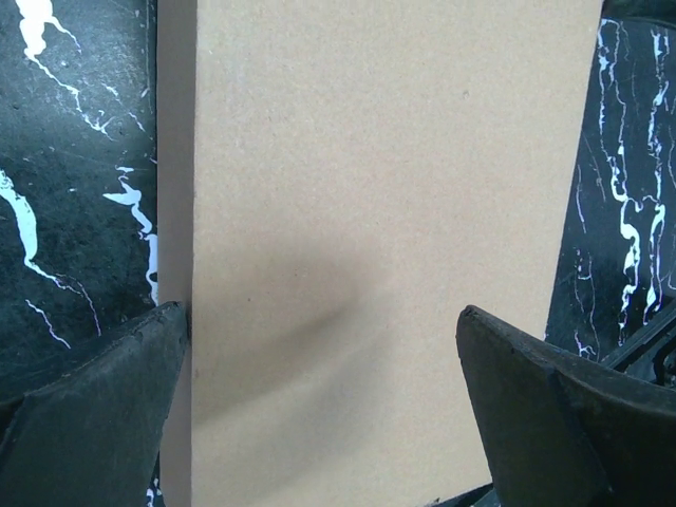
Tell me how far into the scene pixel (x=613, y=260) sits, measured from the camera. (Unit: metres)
0.37 metres.

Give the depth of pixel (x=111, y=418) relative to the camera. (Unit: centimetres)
10 centimetres.

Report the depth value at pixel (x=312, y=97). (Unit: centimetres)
15 centimetres.

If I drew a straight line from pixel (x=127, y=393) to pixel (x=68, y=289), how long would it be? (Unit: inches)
4 inches.

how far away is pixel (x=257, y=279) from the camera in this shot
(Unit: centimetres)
15 centimetres.

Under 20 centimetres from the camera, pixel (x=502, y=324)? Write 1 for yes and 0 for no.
1

